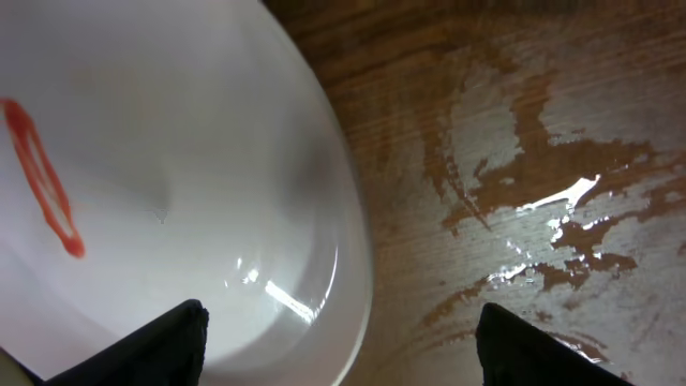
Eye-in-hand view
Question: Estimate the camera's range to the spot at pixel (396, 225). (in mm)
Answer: roughly 154 mm

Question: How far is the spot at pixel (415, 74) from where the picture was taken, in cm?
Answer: roughly 13.1 cm

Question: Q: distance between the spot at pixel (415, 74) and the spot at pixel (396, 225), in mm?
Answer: roughly 64 mm

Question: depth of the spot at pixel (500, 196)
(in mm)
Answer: roughly 149 mm

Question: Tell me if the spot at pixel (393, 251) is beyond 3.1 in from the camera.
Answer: yes

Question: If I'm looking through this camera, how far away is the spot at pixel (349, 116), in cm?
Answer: roughly 13.7 cm

